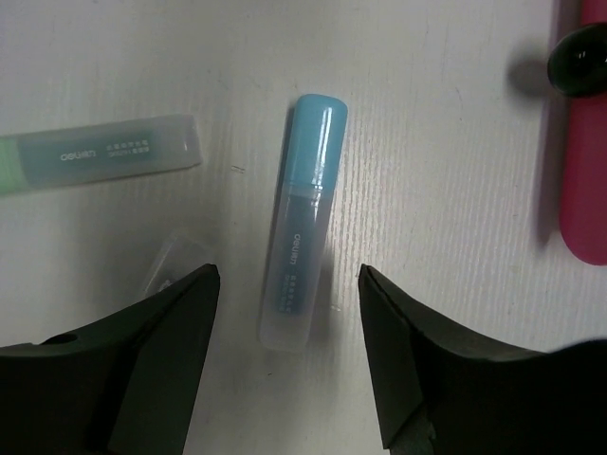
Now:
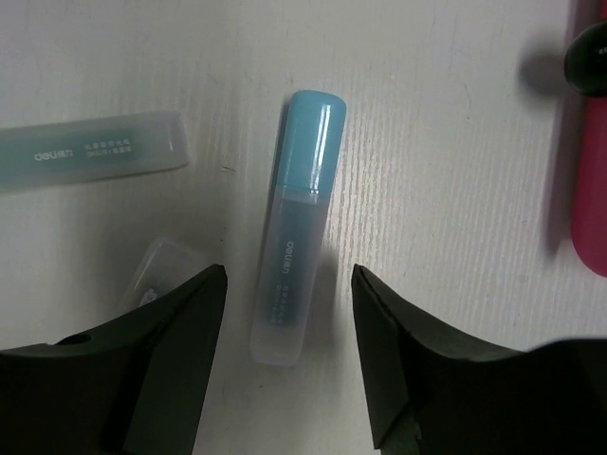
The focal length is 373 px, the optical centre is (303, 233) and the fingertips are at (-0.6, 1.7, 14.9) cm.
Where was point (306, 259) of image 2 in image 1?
[312, 251]
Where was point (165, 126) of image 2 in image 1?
[180, 128]
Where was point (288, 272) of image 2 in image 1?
[295, 262]
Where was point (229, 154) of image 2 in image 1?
[238, 155]
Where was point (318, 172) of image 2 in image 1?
[321, 170]
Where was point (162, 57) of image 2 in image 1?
[176, 65]
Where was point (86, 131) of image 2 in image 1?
[108, 133]
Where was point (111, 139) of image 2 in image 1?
[131, 141]
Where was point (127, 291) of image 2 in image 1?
[144, 283]
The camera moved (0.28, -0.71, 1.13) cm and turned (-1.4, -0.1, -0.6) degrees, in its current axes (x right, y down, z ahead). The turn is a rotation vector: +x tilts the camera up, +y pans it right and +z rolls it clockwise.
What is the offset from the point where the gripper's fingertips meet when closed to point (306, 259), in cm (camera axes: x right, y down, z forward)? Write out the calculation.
Match in image 1: (312, 251)
Lens distortion: small
With the camera's turn undone = (312, 251) rotated by (1.4, 0.1, 0.6) degrees = (313, 242)
Disparity in y = 242 - 259 = -17 px
Pixels from centre = 242 - 233 = 9 px
Depth = (focal length · move down - pixels from centre · move ahead) / disparity = (373 · (-0.71) - 9 · 1.13) / (-17) = (-264.83 - 10.17) / (-17) = -275 / (-17) = 16.2 cm
Right of the camera = (x - centre x) · depth / focal length = (306 - 303) · 16.2 / 373 = 0.1 cm
Down from the camera = (y - centre y) · depth / focal length = (259 - 233) · 16.2 / 373 = 1.1 cm
From the fingertips = (right, down, depth) - fingertips = (0.1, 1.1, 16.2) - (-0.6, 1.7, 14.9) = (0.7, -0.6, 1.3) cm
If I closed now, would that point be between the fingertips? maybe
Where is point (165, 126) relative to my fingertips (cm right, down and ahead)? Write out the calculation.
Match in image 1: (180, 128)
Lens distortion: small
With the camera's turn undone = (180, 128) rotated by (1.4, 0.1, 0.6) degrees = (181, 117)
Disparity in x = 181 - 165 = 16 px
Pixels from centre = 181 - 303 = -122 px
Depth = (focal length · move right - pixels from centre · move ahead) / disparity = (373 · 0.28 - (-122) · 1.13) / 16 = (104.44 - (-137.86)) / 16 = 242.3 / 16 = 15.1 cm
Right of the camera = (x - centre x) · depth / focal length = (165 - 303) · 15.1 / 373 = -5.6 cm
Down from the camera = (y - centre y) · depth / focal length = (126 - 233) · 15.1 / 373 = -4.3 cm
From the fingertips = (right, down, depth) - fingertips = (-5.6, -4.3, 15.1) - (-0.6, 1.7, 14.9) = (-5.0, -6.0, 0.2) cm
If I closed now, would that point be between the fingertips? no
